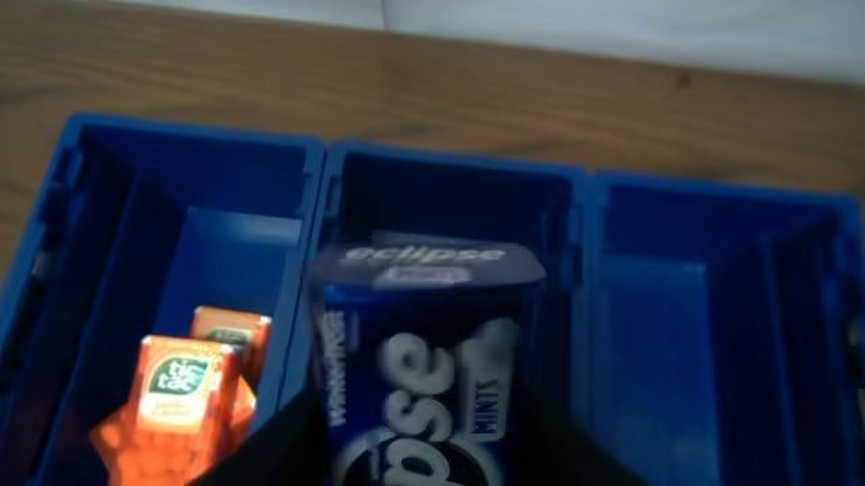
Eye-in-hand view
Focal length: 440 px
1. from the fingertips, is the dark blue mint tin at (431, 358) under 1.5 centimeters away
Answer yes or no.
no
